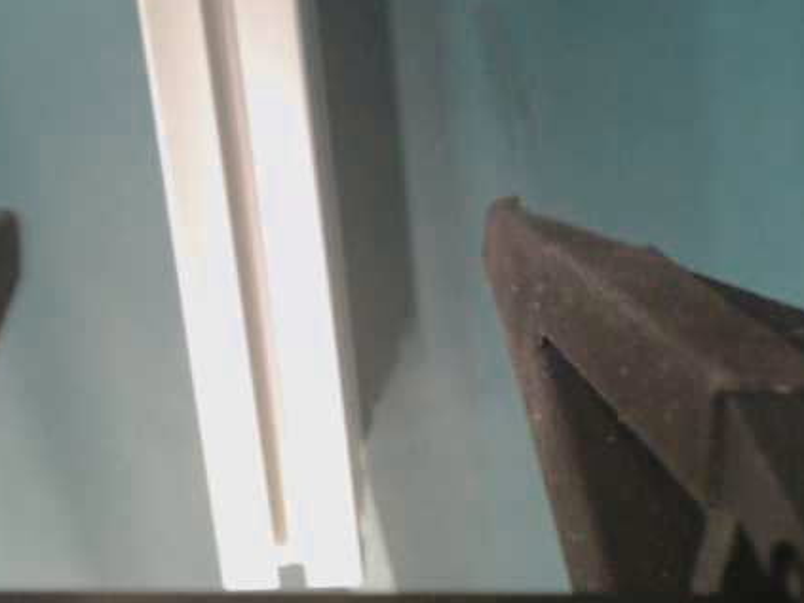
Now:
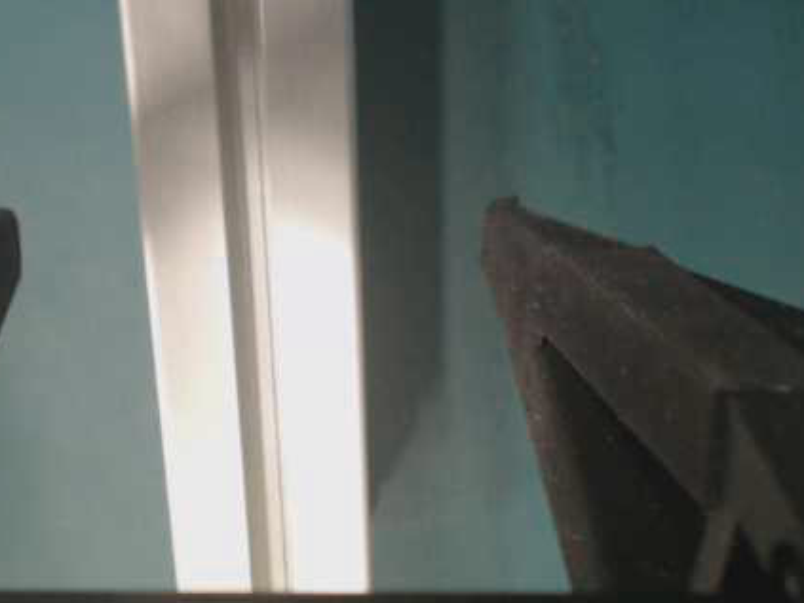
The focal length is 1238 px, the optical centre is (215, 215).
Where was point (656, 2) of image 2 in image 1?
[551, 3]
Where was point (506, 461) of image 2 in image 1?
[473, 383]
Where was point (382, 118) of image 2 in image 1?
[351, 106]
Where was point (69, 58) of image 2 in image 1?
[109, 71]
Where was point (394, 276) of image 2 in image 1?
[370, 233]
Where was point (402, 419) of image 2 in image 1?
[386, 352]
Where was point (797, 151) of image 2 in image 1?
[674, 113]
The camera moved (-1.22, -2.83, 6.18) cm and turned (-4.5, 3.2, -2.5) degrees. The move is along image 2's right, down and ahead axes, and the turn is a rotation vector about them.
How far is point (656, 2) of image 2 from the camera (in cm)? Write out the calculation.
Same point in image 1: (551, 3)
Lens distortion: small
Corrected for the turn = (551, 3) rotated by (4.5, -3.2, 2.5) degrees = (494, -81)
Shift in x = 494 − 656 = -162 px
Pixels from centre = 494 − 215 = 279 px
Depth = (focal length × move right − pixels from centre × move ahead) ÷ shift = (1238 × (-1.22) − 279 × 6.18) ÷ (-162) = (-1510.36 − 1724.22) ÷ (-162) = -3234.58 ÷ (-162) = 20.0 cm
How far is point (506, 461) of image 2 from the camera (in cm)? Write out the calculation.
Same point in image 1: (473, 383)
Lens distortion: small
Corrected for the turn = (473, 383) rotated by (4.5, -3.2, 2.5) degrees = (395, 293)
Shift in y = 293 − 461 = -168 px
Pixels from centre = 293 − 215 = 78 px
Depth = (focal length × move down − pixels from centre × move ahead) ÷ shift = (1238 × (-2.83) − 78 × 6.18) ÷ (-168) = (-3503.54 − 482.04) ÷ (-168) = -3985.58 ÷ (-168) = 23.7 cm
